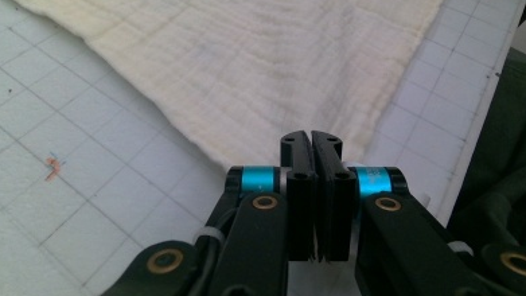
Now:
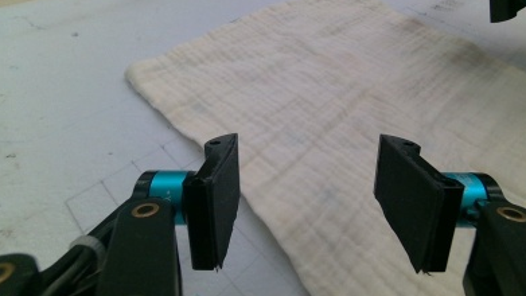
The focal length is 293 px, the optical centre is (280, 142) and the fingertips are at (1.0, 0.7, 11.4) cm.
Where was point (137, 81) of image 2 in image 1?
out of view
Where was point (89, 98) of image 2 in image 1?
out of view
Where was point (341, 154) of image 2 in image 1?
[218, 9]
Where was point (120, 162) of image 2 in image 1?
out of view
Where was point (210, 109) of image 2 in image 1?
out of view
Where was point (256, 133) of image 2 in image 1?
[122, 1]
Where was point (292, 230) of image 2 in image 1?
[159, 82]
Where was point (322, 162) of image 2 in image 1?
[196, 19]
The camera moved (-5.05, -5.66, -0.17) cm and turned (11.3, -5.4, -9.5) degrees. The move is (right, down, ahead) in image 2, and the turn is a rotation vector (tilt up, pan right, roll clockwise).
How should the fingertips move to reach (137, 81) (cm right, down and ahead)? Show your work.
In image 1: out of view, so can't triangulate
Estimated depth: about 23.1 cm
Right of the camera = (x - centre x) * depth / focal length = (137 - 280) * 23.1 / 293 = -11.3 cm
Down from the camera = (y - centre y) * depth / focal length = (81 - 142) * 23.1 / 293 = -4.8 cm
Offset = (right, down, depth) - fingertips = (-11.3, -4.8, 23.1) - (1.0, 0.7, 11.4) = (-12.3, -5.5, 11.7) cm
Between the fingers? no
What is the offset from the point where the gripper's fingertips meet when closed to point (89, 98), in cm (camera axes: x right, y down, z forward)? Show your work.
In image 1: out of view, so can't triangulate
Estimated depth: about 21.4 cm
Right of the camera: about -14.1 cm
Down from the camera: about -3.2 cm
Offset = (right, down, depth) - fingertips = (-14.1, -3.2, 21.4) - (1.0, 0.7, 11.4) = (-15.1, -3.9, 10.0) cm
Between the fingers? no
